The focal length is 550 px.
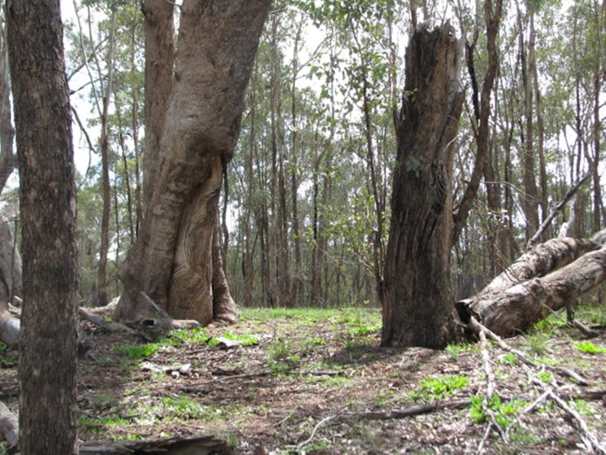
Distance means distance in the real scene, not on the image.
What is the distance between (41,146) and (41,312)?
828 millimetres

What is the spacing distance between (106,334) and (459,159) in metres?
6.15

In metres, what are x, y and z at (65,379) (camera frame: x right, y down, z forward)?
(-1.20, 0.77, 2.80)

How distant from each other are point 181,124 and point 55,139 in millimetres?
5027

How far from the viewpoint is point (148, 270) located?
27.6 ft

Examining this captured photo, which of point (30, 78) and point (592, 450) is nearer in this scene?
point (30, 78)

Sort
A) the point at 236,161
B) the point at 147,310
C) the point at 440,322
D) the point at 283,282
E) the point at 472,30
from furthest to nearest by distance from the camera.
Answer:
the point at 236,161, the point at 283,282, the point at 472,30, the point at 147,310, the point at 440,322

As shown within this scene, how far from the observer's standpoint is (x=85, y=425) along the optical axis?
161 inches

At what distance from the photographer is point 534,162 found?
22.1 metres

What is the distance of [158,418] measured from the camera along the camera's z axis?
4.37 m

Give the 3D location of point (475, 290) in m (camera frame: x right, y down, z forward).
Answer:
(2.56, 0.94, 8.23)

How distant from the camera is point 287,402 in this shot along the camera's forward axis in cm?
468

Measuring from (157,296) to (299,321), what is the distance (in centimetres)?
278

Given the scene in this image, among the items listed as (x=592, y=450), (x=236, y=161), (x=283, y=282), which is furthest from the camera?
(x=236, y=161)

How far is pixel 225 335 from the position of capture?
760 cm

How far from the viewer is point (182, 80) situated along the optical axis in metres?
7.75

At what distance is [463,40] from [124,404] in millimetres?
5062

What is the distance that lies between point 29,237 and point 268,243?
73.9 ft

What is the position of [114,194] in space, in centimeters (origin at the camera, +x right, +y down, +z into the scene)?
(-1127, -194, 3303)

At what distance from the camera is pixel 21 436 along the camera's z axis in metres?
2.75

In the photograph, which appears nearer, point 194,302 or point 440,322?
point 440,322

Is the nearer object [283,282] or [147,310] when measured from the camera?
[147,310]

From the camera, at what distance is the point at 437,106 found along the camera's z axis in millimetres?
5996
